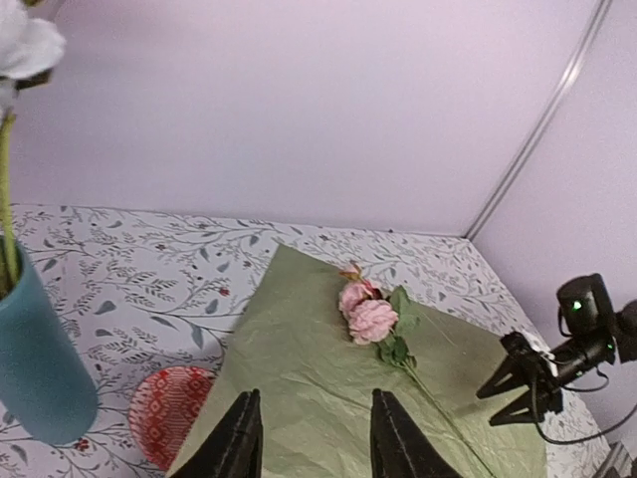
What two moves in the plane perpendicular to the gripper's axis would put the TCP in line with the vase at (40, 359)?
Left: 19.1 centimetres and down: 6.4 centimetres.
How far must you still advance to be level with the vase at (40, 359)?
5.3 centimetres.
